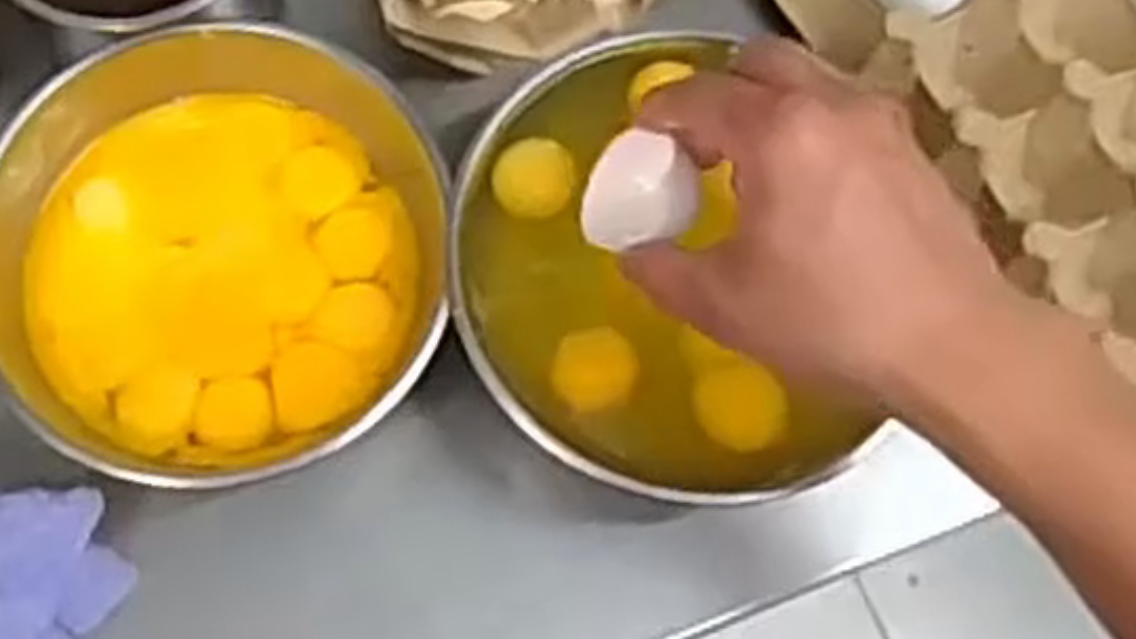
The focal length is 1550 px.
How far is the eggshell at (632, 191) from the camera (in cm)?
50.2
